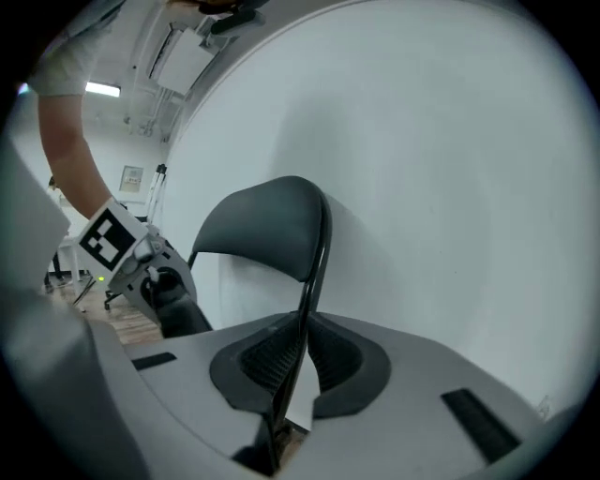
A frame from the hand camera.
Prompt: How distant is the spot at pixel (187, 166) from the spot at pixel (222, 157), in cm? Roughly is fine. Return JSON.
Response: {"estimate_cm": 77}

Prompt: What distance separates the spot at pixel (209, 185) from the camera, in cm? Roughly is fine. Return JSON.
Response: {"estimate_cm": 61}

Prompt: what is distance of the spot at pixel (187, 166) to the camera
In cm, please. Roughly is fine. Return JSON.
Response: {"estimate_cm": 93}

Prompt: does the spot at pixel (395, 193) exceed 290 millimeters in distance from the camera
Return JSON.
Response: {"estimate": false}

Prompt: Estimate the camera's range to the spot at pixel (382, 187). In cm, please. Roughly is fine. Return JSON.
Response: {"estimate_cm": 23}

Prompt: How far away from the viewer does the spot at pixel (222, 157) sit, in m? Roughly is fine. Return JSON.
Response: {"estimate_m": 0.55}

